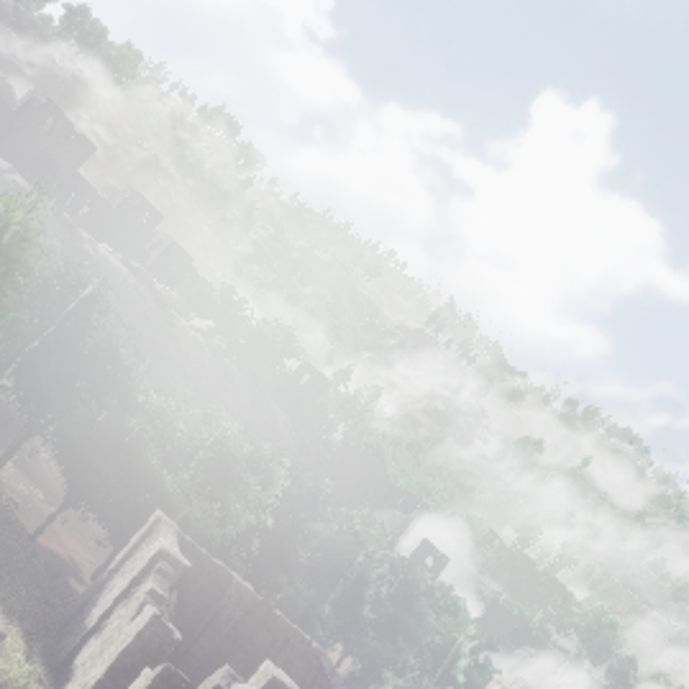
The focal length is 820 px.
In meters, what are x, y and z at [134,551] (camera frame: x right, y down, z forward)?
(-9.60, 9.31, 40.25)

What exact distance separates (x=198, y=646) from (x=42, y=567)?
33.5ft

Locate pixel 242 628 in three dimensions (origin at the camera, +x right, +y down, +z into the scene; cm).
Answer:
(-483, 1352, 4239)

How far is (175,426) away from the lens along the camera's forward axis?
52.2m

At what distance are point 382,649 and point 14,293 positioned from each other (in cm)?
4641

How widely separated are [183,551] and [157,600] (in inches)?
271

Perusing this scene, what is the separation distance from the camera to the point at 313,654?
43412 mm

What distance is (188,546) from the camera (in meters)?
41.4

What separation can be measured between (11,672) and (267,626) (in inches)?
531

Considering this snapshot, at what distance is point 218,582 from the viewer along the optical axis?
41.9 metres

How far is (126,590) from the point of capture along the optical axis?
35.9m

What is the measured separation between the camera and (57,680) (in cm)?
3492

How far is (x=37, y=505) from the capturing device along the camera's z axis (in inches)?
2187

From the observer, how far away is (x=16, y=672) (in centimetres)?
3228

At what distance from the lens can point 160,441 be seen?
2051 inches

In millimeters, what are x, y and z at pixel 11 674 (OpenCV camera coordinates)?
(-11836, 11583, 31983)
